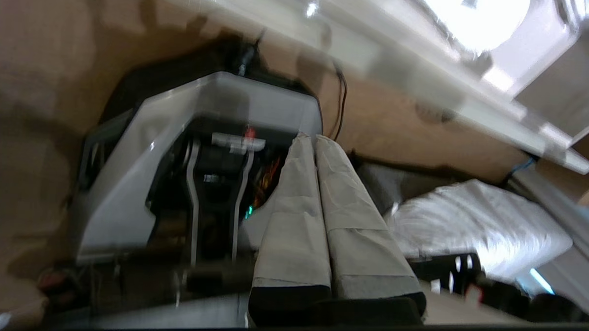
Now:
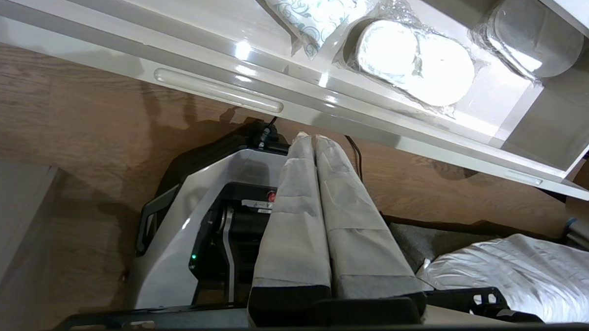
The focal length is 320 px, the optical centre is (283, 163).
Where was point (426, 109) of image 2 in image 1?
[453, 51]
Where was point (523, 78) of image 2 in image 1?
[563, 24]
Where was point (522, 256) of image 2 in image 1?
[476, 202]
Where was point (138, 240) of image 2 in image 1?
[80, 171]
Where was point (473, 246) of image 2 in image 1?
[436, 191]
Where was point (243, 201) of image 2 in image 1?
[213, 135]
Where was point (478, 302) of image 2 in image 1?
[458, 267]
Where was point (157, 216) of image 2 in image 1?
[105, 145]
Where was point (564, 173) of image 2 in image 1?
[570, 139]
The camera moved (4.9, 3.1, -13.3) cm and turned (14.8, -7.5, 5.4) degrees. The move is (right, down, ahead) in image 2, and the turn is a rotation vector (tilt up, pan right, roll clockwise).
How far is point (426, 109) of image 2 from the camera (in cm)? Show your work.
In image 1: (453, 51)
Lens distortion: small
With the camera's turn undone = (453, 51) rotated by (-14.8, 7.5, -5.4) degrees = (490, 115)
Disparity in x = 490 - 426 = 64 px
Pixels from centre = 490 - 283 = 207 px
Depth = (focal length * move right - pixels from centre * move ahead) / disparity = (320 * 4.9 - 207 * (-13.3)) / 64 = (1568 - (-2753.1)) / 64 = 4321.1 / 64 = 67.5 cm
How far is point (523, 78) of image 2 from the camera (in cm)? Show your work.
In image 1: (563, 24)
Lens distortion: small
With the camera's turn undone = (563, 24) rotated by (-14.8, 7.5, -5.4) degrees = (604, 75)
Disparity in x = 604 - 523 = 81 px
Pixels from centre = 604 - 283 = 321 px
Depth = (focal length * move right - pixels from centre * move ahead) / disparity = (320 * 4.9 - 321 * (-13.3)) / 81 = (1568 - (-4269.3)) / 81 = 5837.3 / 81 = 72.1 cm
